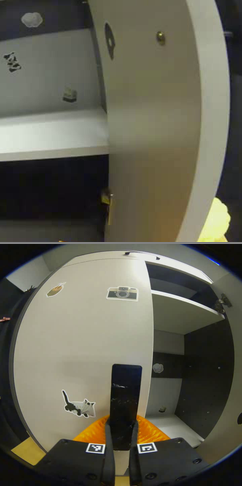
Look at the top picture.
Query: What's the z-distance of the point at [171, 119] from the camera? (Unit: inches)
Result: 5.7
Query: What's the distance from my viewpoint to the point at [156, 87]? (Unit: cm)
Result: 16.3
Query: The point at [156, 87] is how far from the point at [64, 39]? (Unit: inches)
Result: 20.0
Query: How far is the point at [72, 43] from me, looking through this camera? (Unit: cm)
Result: 61.2
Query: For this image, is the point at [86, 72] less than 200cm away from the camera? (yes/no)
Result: yes
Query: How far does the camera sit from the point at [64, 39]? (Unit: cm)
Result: 60.5
